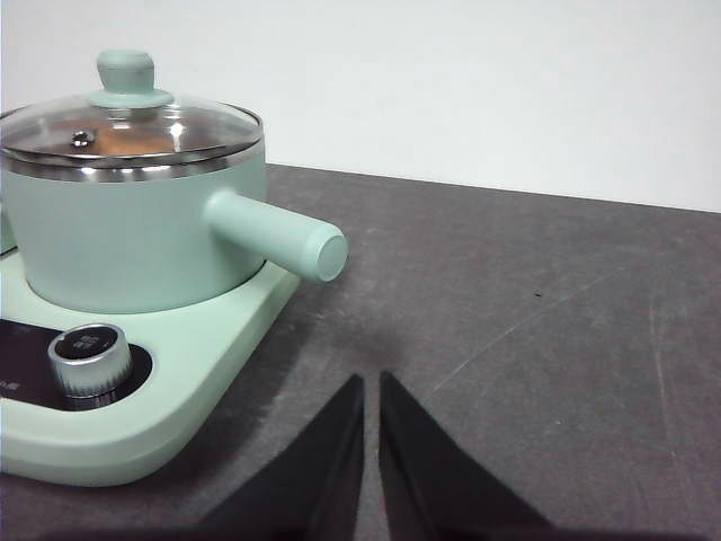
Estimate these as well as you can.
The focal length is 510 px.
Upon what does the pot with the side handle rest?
The pale green appliance base
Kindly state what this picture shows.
The picture shows a mint-green lidded pot on a matching cooking appliance, placed on a dark surface with a dark robotic gripper at the bottom edge.
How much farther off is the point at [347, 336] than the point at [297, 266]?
About 0.131 m
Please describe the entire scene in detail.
A pale green pot with a transparent, metal-rimmed lid and a thick side handle sits on a matching appliance base with a silver control knob. The appliance stands at the left of a dark, scratched surface in front of a plain white background. Two dark gripper fingers are visible at the bottom edge, and most of the surface to the right is empty.
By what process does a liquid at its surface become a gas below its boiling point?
This process is called evaporation.
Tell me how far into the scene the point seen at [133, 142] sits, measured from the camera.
About 0.268 m
